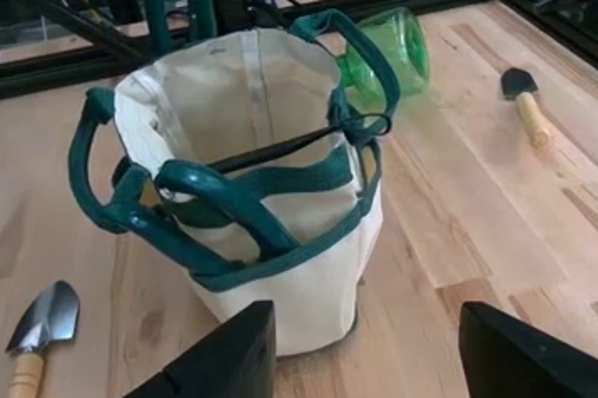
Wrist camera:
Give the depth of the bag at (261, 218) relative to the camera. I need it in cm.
26
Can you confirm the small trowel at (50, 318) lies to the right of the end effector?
no
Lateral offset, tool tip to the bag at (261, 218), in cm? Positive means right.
-4
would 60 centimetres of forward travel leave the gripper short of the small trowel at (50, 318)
no
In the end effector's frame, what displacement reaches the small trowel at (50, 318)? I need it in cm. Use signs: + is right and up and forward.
-21, -14, 25
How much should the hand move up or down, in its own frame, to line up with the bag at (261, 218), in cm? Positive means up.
-3
